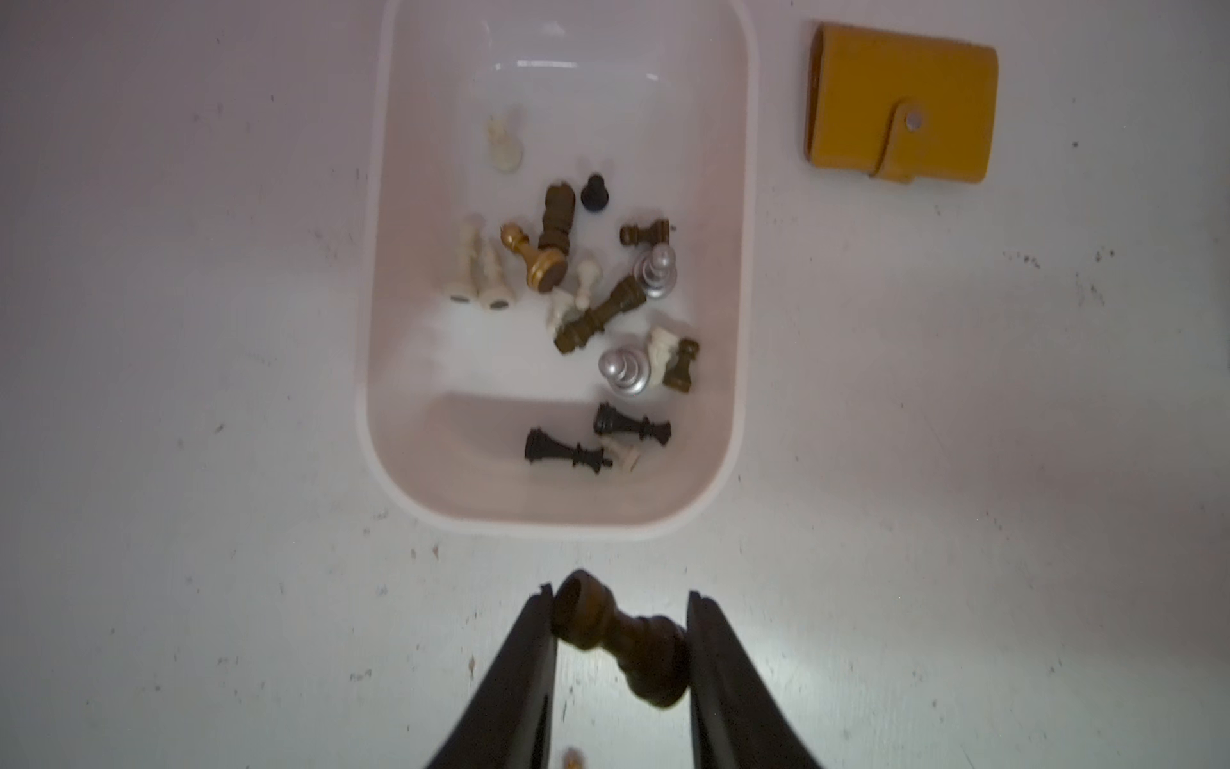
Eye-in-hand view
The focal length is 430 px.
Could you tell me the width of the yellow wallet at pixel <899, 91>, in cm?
The yellow wallet at pixel <899, 91> has a width of 10.7 centimetres.
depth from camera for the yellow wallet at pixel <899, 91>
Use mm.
The camera is separated from the yellow wallet at pixel <899, 91> by 244 millimetres.
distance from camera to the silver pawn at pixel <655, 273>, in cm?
The silver pawn at pixel <655, 273> lies at roughly 23.6 centimetres from the camera.
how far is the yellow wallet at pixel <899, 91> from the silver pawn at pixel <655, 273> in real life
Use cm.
The silver pawn at pixel <655, 273> and the yellow wallet at pixel <899, 91> are 17.1 centimetres apart.
